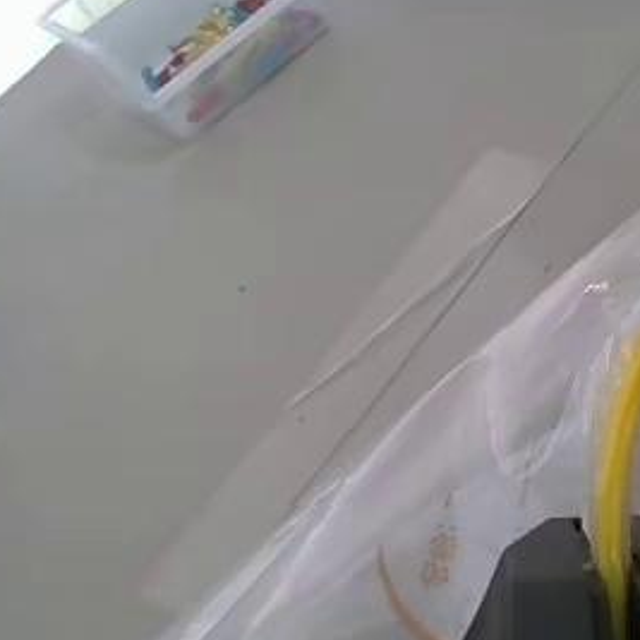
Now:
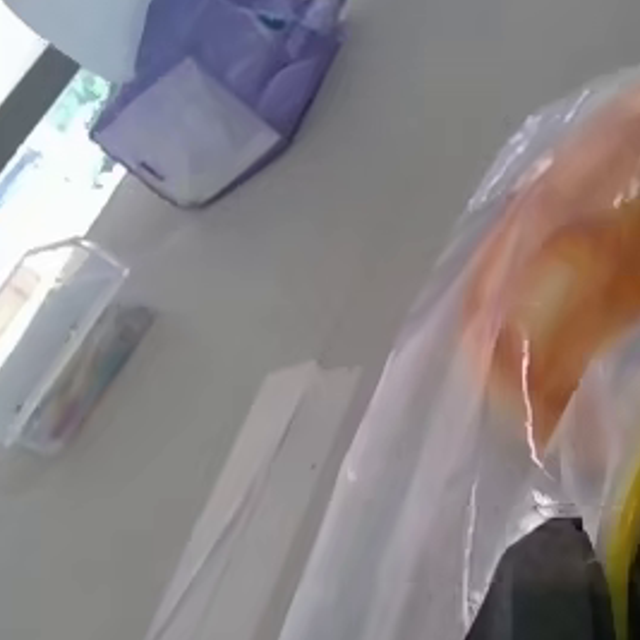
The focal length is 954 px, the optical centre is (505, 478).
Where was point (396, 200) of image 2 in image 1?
out of view
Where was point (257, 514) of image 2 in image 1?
[459, 292]
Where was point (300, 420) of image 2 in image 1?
[521, 215]
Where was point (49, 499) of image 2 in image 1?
[171, 182]
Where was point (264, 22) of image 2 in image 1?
out of view
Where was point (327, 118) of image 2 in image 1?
out of view
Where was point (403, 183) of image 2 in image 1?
out of view
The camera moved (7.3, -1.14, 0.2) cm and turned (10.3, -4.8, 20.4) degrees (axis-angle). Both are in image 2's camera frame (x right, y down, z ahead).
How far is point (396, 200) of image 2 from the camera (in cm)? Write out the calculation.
Match in image 1: out of view, so can't triangulate
Depth ≈ 34.0 cm
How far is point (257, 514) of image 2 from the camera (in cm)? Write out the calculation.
Match in image 1: (459, 292)
Lens distortion: small
Without the rotation = (459, 292) rotated by (-10.3, 4.8, -20.4) degrees = (507, 476)
Disparity in x = 507 − 257 = 250 px
Pixels from centre = 507 − 505 = 2 px
Depth = (focal length × move right − pixels from centre × move ahead) / disparity = (954 × 7.3 − 2 × 0.2) / 250 = (6964.2 − 0.4) / 250 = 6963.8 / 250 = 27.9 cm
